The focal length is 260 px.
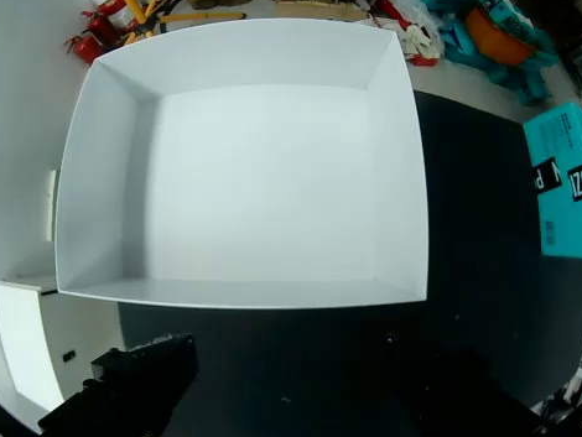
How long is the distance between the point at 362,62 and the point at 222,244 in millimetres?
315

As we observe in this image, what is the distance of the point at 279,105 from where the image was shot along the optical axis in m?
0.36

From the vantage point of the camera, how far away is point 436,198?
35.4 centimetres

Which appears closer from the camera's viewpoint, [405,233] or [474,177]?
[405,233]

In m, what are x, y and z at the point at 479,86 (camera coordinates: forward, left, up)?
(1.131, -1.134, 0.848)

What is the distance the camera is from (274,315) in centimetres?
33.3

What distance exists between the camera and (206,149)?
1.162 feet

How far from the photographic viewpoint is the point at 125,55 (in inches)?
9.67

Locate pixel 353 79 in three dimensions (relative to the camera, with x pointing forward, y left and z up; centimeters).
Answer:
(34.8, -9.3, 21.1)

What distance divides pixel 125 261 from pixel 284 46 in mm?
373

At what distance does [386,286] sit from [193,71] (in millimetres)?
383

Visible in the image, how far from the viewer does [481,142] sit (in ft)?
1.20

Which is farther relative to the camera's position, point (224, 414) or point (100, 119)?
point (224, 414)

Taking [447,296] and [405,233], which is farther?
[447,296]

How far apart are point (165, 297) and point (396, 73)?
338mm

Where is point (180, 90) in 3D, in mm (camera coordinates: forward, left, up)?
(359, 175, 210)

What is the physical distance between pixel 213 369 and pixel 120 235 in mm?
243

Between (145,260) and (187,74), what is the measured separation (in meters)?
0.28

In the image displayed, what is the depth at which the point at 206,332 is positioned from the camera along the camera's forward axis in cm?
32.8

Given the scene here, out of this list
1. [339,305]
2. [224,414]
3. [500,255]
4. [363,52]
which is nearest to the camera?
[339,305]

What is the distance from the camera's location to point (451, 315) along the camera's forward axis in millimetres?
336

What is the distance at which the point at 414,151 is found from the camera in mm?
227

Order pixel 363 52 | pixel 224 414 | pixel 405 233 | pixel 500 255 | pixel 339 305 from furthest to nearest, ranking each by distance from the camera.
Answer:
1. pixel 500 255
2. pixel 224 414
3. pixel 363 52
4. pixel 405 233
5. pixel 339 305
